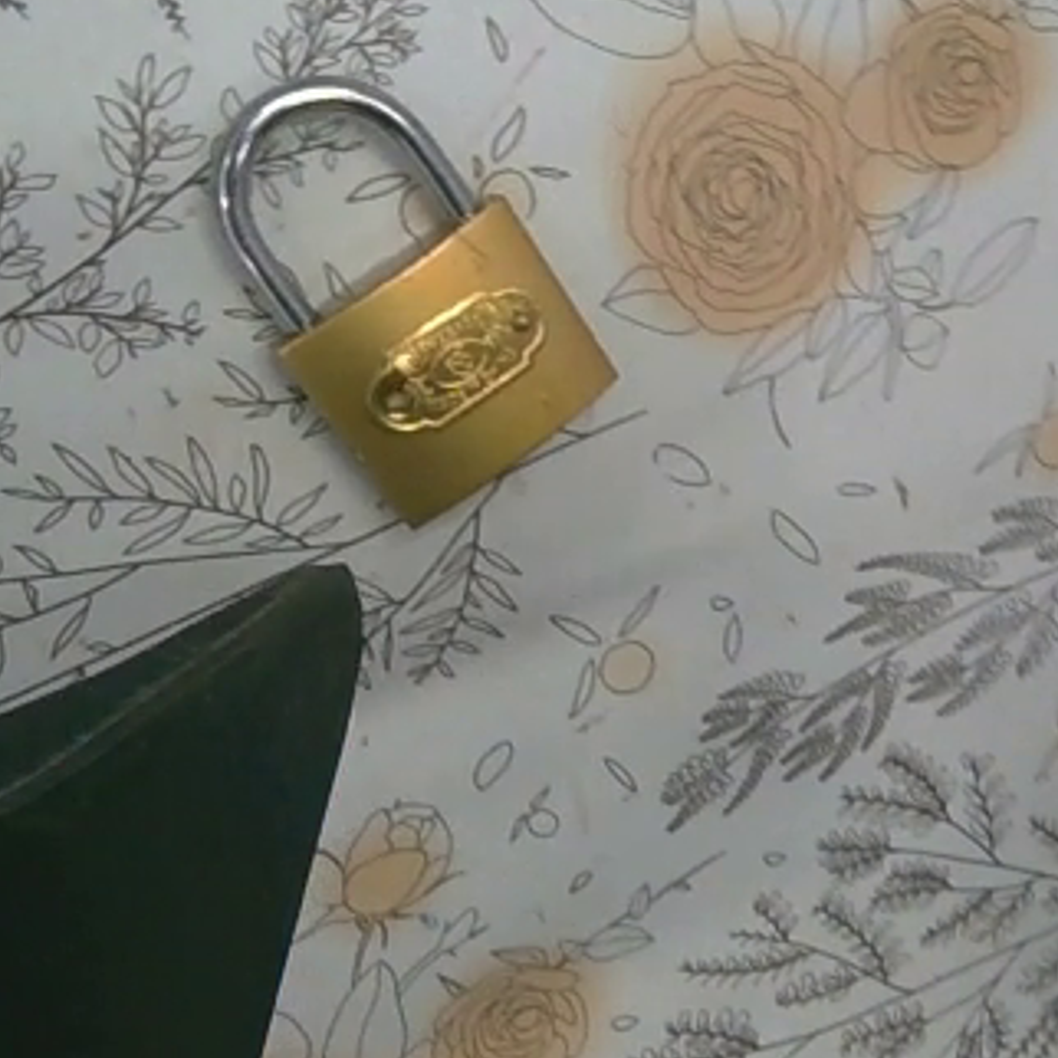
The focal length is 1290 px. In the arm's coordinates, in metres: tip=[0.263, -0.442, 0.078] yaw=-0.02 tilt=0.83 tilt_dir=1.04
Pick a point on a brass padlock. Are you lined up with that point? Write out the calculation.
Brass padlock: pixel (445, 372)
Where the gripper would land if lowered straight down: (550, 515)
Offset right in the picture ≈ -0.018 m
Offset up in the picture ≈ 0.024 m
Picture right, in the arm's axes = (cos(yaw), sin(yaw)) = (cos(-0.02), sin(-0.02)) = (1.000, -0.020)
Picture up, in the arm's axes = (-sin(yaw), cos(yaw)) = (0.020, 1.000)
Move = offset right × picture right + offset up × picture up = -0.018 × (1.000, -0.020) + 0.024 × (0.020, 1.000) = (-0.018, 0.024) m
New position = tip + move = (0.263, -0.442) + (-0.018, 0.024) = (0.245, -0.418) m
Distance to move = √((-0.018)² + 0.024²) = 0.030 m
Lined up (within 0.02 m)? 0.030 ≥ 0.02, so no
